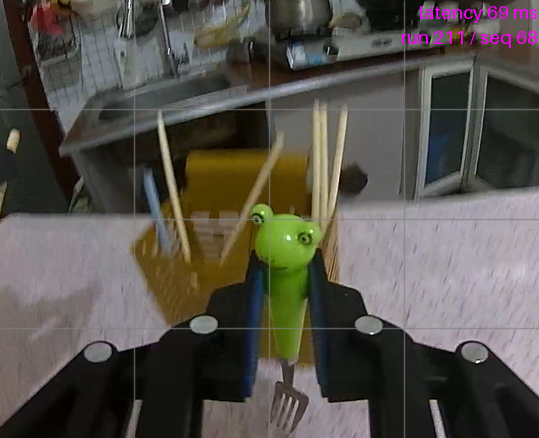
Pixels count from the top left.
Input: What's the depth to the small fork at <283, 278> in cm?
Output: 10.9 centimetres
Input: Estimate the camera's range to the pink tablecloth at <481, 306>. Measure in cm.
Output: 29.7 centimetres
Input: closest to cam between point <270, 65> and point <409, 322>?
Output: Point <409, 322>
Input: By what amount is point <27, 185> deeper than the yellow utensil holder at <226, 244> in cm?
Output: 108.6 centimetres
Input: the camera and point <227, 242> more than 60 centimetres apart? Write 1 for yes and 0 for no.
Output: 0
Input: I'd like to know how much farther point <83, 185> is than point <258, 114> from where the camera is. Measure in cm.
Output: 29.7 centimetres
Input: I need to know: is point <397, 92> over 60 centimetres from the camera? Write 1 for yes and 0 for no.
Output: 1
